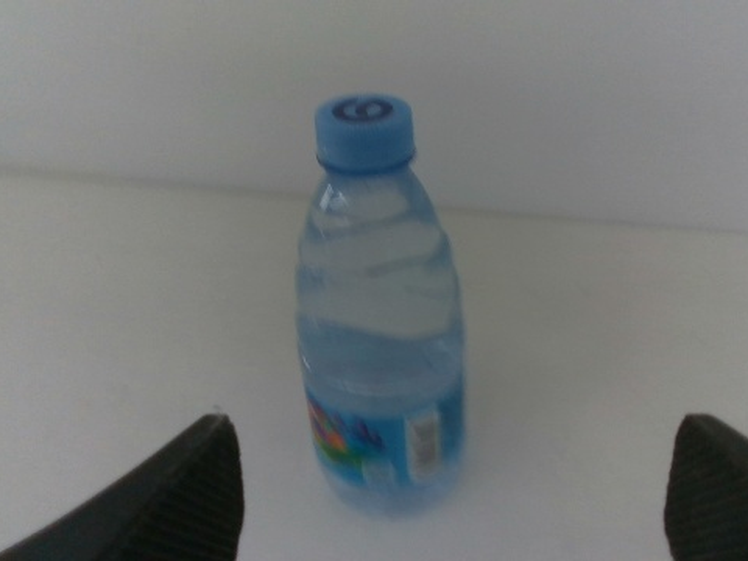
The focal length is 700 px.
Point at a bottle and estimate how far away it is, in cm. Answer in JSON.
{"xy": [371, 187], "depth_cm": 22.0}
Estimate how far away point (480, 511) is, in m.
0.301
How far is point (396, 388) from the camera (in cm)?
25.8
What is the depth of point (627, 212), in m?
0.490
